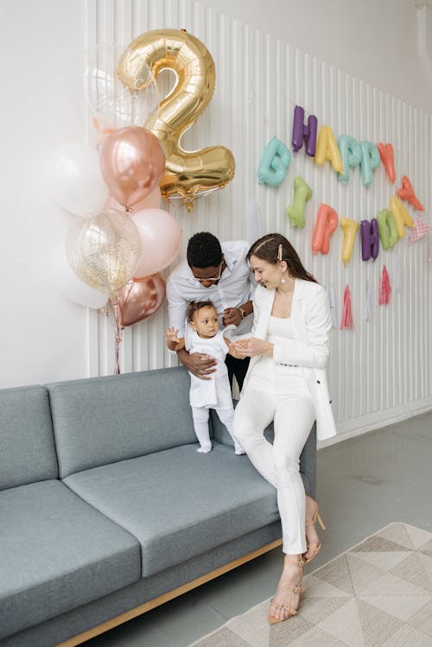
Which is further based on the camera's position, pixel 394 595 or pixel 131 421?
pixel 131 421

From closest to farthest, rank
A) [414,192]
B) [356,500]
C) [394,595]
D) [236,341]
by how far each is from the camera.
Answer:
[394,595] → [236,341] → [356,500] → [414,192]

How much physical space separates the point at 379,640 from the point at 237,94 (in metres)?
3.05

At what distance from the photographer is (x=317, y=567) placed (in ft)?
7.45

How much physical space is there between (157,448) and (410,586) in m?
1.23

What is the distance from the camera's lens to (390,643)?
1.78 m

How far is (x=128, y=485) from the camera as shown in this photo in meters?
2.10

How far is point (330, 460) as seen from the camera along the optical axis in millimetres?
3727

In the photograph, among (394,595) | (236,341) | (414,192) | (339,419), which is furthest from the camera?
(414,192)

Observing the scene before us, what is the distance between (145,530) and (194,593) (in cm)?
54

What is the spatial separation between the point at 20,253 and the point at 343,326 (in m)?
2.63

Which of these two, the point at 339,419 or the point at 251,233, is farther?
the point at 339,419

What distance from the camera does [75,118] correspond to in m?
2.62

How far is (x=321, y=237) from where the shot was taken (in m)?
3.90

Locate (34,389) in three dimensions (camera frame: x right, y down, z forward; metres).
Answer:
(-0.77, 0.28, 2.24)

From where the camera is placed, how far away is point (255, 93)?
3.50 metres

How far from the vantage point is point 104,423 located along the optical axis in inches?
92.0

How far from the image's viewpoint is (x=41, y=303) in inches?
100.0

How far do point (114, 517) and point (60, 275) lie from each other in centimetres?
118

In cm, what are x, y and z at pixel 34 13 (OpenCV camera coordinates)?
(-85, -146, 246)

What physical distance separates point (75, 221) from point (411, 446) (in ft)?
10.3

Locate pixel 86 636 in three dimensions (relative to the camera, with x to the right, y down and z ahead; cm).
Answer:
(-41, 99, 166)

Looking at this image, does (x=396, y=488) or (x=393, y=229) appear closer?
(x=396, y=488)
